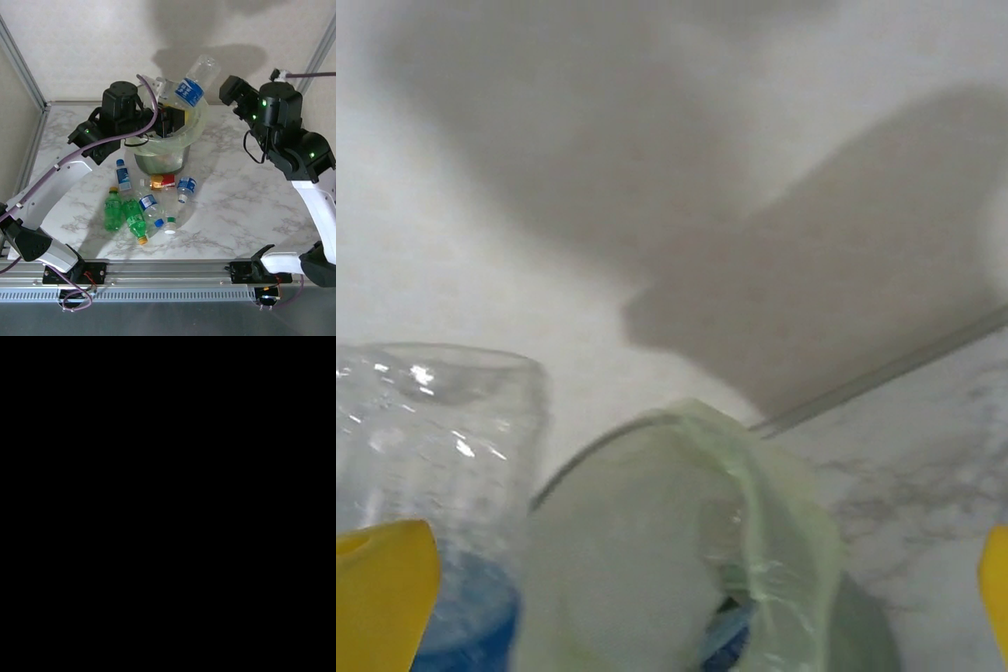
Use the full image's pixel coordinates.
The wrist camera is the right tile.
> Estimate the left/right move needed to align the gripper with the bin located at x=776, y=532.
1.5 inches right
> would 3 inches of forward travel leave the gripper short of the bin located at x=776, y=532
yes
